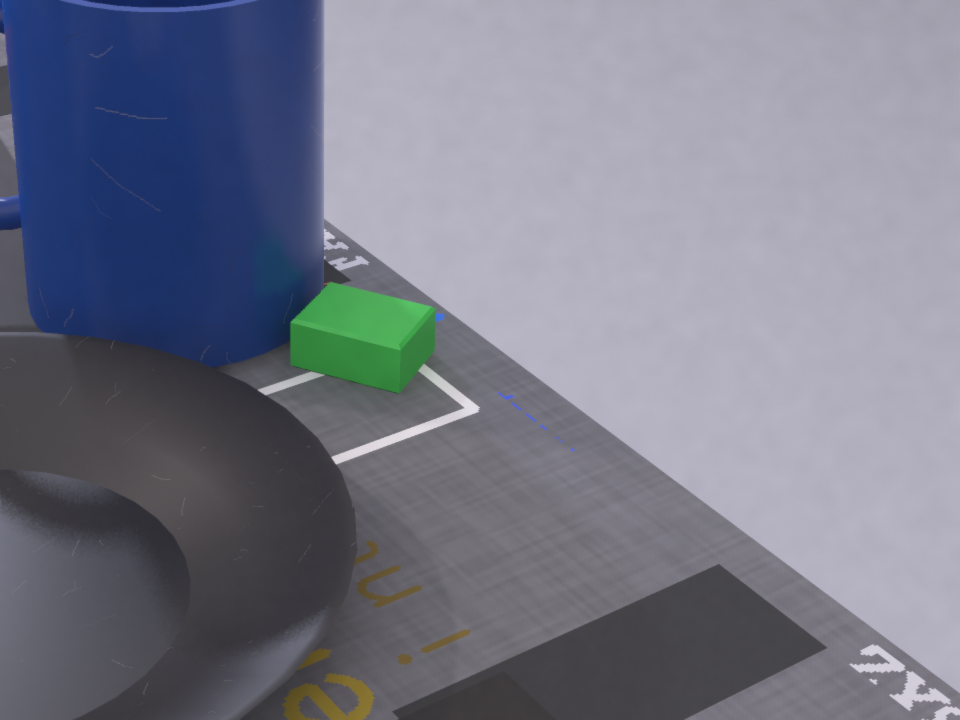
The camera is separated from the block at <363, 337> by 58 centimeters.
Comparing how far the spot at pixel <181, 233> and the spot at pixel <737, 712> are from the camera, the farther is the spot at pixel <181, 233>.
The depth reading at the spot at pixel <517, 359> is 218 centimeters.
